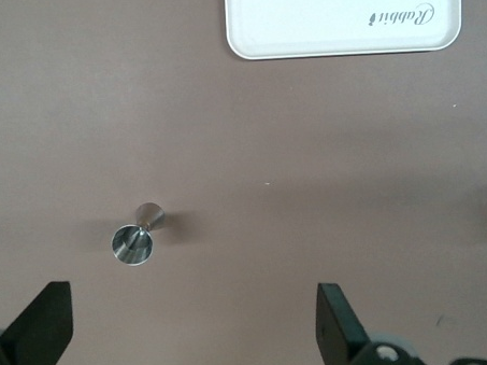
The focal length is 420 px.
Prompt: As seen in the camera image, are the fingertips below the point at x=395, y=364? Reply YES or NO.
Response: NO.

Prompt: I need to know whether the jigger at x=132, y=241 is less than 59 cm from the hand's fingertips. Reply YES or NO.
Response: YES.

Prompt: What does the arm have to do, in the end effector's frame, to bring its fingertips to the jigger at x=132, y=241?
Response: 9.2 cm to the left, 7.1 cm down, 31.2 cm forward.

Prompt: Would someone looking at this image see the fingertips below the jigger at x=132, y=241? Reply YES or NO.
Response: YES.

